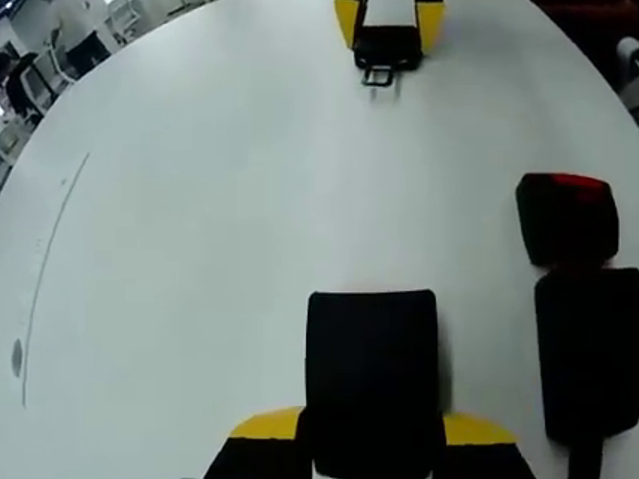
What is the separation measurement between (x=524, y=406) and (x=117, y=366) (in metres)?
0.228

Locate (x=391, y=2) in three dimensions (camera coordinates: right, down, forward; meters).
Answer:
(0.070, -0.281, 0.290)

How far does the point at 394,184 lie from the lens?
0.167m

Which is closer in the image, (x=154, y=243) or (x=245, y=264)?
(x=245, y=264)

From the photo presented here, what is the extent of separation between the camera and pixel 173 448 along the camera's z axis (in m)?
0.132

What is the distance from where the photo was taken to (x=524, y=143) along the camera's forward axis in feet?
0.524

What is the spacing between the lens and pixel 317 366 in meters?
0.106

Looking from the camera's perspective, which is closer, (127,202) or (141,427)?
(141,427)

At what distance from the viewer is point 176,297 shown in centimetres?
17.1

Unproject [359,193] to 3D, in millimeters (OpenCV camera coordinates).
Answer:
(21, -25, 170)

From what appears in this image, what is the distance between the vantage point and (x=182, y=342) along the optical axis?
0.157m

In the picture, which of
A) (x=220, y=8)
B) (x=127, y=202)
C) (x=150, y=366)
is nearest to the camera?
(x=150, y=366)

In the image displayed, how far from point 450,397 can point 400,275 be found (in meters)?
0.061

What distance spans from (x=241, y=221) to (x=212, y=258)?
0.027m

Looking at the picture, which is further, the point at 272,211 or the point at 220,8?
the point at 220,8

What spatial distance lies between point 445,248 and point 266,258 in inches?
3.59

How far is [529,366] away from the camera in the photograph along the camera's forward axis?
108 mm

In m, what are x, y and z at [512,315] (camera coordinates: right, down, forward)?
(0.086, 0.034, 0.121)

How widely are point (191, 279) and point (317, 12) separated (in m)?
0.326

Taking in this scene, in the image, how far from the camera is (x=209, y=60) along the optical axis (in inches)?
12.08

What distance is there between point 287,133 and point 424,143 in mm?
91

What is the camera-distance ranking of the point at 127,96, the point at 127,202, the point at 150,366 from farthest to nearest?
1. the point at 127,96
2. the point at 127,202
3. the point at 150,366

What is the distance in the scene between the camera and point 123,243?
0.205 meters
